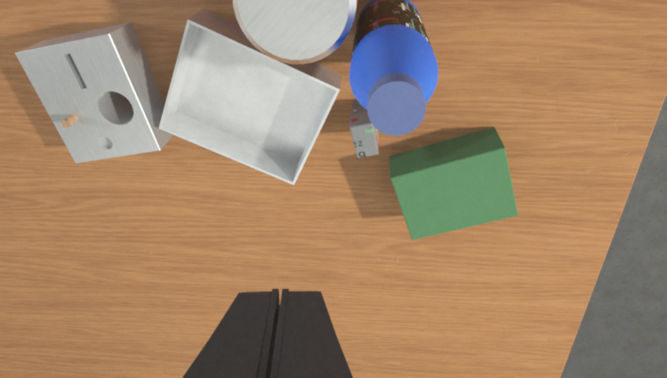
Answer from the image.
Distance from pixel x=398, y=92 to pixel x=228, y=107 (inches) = 9 in
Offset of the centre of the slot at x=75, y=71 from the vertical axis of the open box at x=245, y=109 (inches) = 6 in
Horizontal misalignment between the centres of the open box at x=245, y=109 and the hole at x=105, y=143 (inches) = 5 in
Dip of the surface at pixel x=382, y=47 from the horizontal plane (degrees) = 68°
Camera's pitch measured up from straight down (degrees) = 33°
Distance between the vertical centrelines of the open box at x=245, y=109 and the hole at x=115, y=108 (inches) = 4 in
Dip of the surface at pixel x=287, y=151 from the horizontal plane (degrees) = 0°
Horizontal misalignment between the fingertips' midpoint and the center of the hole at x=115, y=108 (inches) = 8 in
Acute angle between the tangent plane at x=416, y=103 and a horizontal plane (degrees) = 0°
